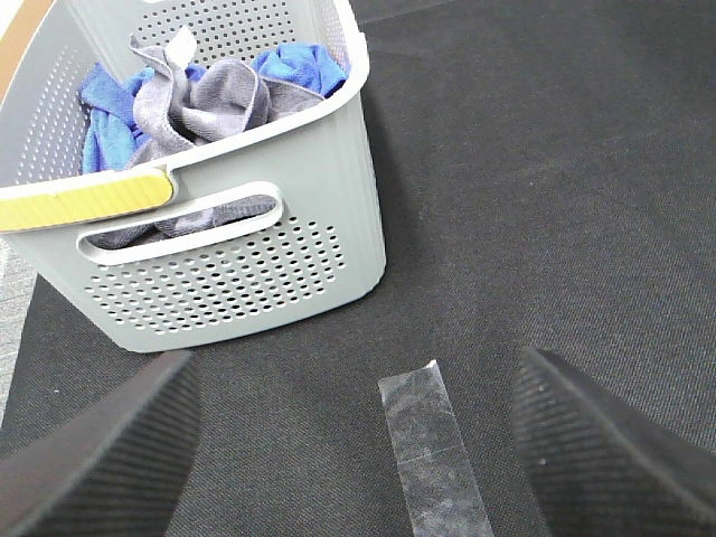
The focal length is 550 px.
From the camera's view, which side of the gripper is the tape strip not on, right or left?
Left
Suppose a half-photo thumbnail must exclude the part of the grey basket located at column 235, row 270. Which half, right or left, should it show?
Right
